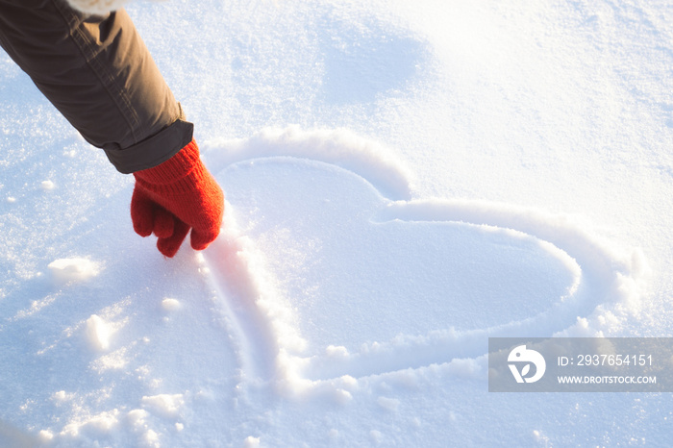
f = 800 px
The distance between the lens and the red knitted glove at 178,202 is one hundred seven centimetres.
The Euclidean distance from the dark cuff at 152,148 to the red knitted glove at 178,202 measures eleven centimetres.
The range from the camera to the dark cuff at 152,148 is ninety-eight centimetres.
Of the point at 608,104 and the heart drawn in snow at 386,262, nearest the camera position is the heart drawn in snow at 386,262.
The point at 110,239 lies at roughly one hundred fifteen centimetres from the camera.
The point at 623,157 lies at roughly one hundred twenty-two centimetres from the camera.
